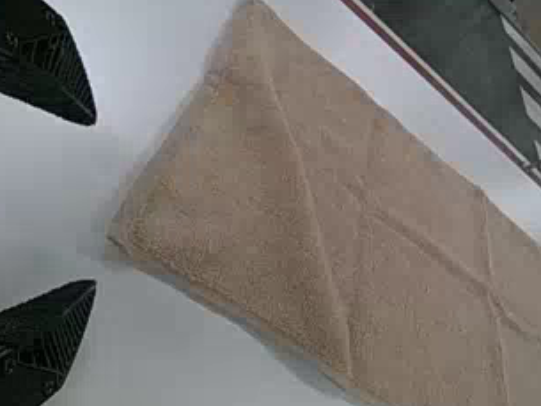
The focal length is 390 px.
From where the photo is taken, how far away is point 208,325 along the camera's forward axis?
23.2 cm

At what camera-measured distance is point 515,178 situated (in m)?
0.65

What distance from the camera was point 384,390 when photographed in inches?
11.65

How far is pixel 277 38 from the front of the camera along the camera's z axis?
41.1cm

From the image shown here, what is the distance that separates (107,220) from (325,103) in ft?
0.89

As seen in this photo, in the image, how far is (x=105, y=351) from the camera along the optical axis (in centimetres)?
19.2

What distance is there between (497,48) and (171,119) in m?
5.29

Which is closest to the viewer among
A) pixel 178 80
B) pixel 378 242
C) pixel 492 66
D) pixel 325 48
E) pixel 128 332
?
pixel 128 332

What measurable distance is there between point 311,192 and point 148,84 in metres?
0.16

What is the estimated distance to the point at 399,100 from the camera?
52.3 cm

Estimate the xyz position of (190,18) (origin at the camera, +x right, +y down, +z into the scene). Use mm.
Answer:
(-72, -167, 340)

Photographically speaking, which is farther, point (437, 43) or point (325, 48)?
point (437, 43)

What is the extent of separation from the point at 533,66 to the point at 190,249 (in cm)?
627.8

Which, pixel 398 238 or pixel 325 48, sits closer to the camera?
pixel 398 238

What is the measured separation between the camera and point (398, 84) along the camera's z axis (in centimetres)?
54.0

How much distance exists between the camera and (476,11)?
15.596 ft

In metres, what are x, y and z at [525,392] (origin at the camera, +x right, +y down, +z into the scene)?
(0.256, 0.191, 0.406)

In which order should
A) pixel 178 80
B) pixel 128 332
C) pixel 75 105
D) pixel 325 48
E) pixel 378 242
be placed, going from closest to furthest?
pixel 75 105, pixel 128 332, pixel 178 80, pixel 378 242, pixel 325 48

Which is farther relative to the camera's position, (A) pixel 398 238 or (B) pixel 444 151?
(B) pixel 444 151

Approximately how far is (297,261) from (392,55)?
1.348 ft

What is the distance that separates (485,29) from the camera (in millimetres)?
4636

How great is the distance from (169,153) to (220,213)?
56mm

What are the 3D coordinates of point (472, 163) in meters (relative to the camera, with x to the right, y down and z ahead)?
(0.289, -0.056, 0.573)
